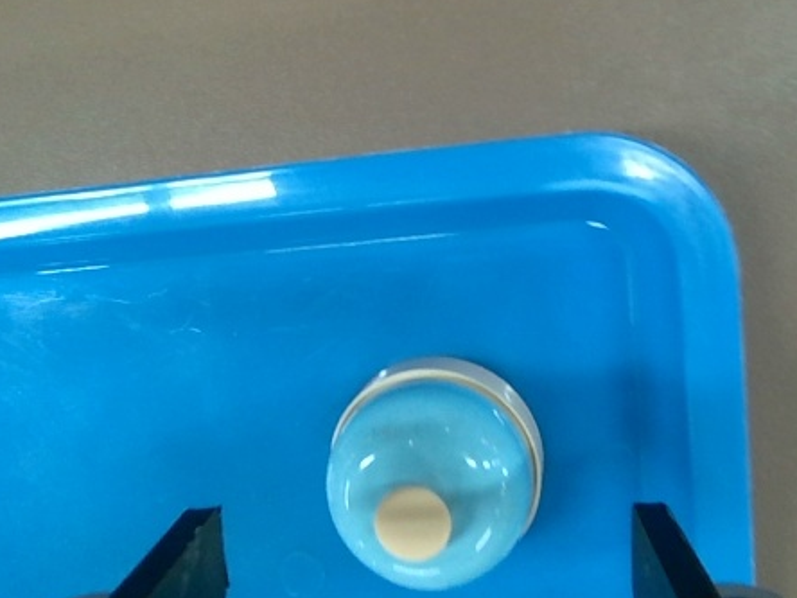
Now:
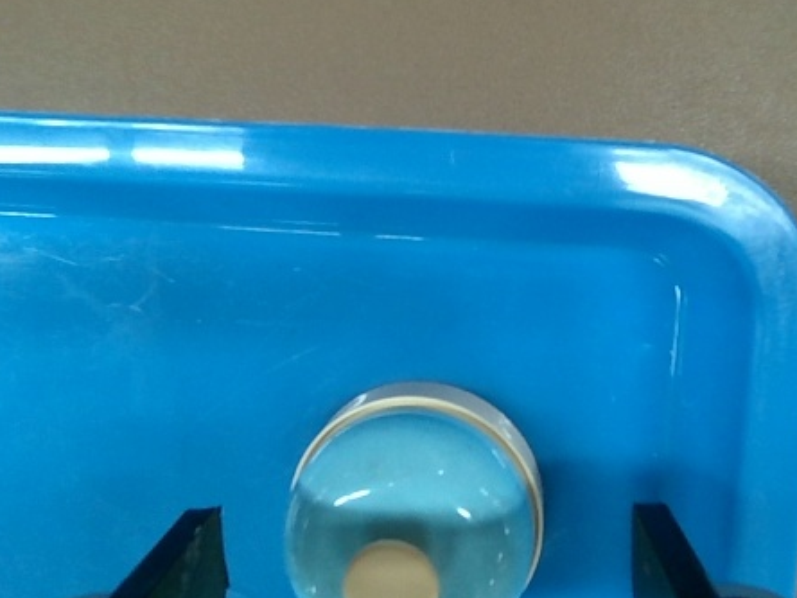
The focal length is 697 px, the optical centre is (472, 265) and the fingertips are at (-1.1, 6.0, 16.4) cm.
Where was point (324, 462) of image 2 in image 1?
[352, 431]
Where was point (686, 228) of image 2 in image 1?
[616, 199]
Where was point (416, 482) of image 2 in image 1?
[426, 439]
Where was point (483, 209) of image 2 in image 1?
[450, 207]
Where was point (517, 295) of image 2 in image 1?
[494, 272]
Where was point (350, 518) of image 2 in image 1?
[376, 473]
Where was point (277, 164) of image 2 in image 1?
[279, 197]
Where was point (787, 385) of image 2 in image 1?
[712, 315]
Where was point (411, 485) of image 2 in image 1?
[423, 442]
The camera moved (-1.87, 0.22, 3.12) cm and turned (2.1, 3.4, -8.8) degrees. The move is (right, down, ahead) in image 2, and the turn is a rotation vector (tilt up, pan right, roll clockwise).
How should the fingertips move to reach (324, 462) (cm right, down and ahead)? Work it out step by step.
Same point in image 1: (352, 431)
Lens distortion: small
With the camera's turn undone = (352, 431) rotated by (-2.1, -3.4, 8.8) degrees = (281, 436)
Parallax in x = 281 − 324 = -43 px
Pixels from centre = 281 − 472 = -191 px
Depth = (focal length × move right − pixels from centre × move ahead) ÷ parallax = (697 × (-1.87) − (-191) × 3.12) ÷ (-43) = (-1303.39 − (-595.92)) ÷ (-43) = -707.47 ÷ (-43) = 16.5 cm
Right of the camera = (x − centre x) × depth ÷ focal length = (324 − 472) × 16.5 ÷ 697 = -3.5 cm
Down from the camera = (y − centre y) × depth ÷ focal length = (462 − 265) × 16.5 ÷ 697 = 4.7 cm
Offset = (right, down, depth) − fingertips = (-3.5, 4.7, 16.5) − (-1.1, 6.0, 16.4) = (-2.4, -1.3, 0.1) cm
Is that point where the fingertips would close? maybe
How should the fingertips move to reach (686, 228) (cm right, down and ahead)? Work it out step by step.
Same point in image 1: (616, 199)
Lens distortion: small
With the camera's turn undone = (616, 199) rotated by (-2.1, -3.4, 8.8) degrees = (580, 245)
Parallax in x = 580 − 686 = -106 px
Pixels from centre = 580 − 472 = 108 px
Depth = (focal length × move right − pixels from centre × move ahead) ÷ parallax = (697 × (-1.87) − 108 × 3.12) ÷ (-106) = (-1303.39 − 336.96) ÷ (-106) = -1640.35 ÷ (-106) = 15.5 cm
Right of the camera = (x − centre x) × depth ÷ focal length = (686 − 472) × 15.5 ÷ 697 = 4.8 cm
Down from the camera = (y − centre y) × depth ÷ focal length = (228 − 265) × 15.5 ÷ 697 = -0.8 cm
Offset = (right, down, depth) − fingertips = (4.8, -0.8, 15.5) − (-1.1, 6.0, 16.4) = (5.9, -6.8, -0.9) cm
Is that point where the fingertips would close? no
